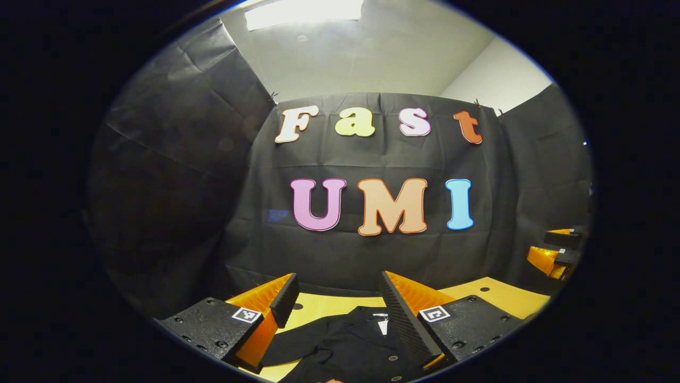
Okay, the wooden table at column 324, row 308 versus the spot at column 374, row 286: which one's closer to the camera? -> The wooden table at column 324, row 308
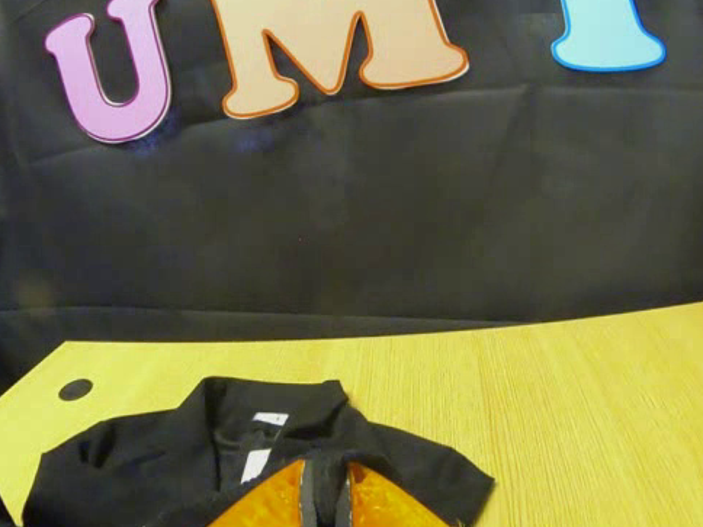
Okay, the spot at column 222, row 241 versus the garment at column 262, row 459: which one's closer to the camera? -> The garment at column 262, row 459
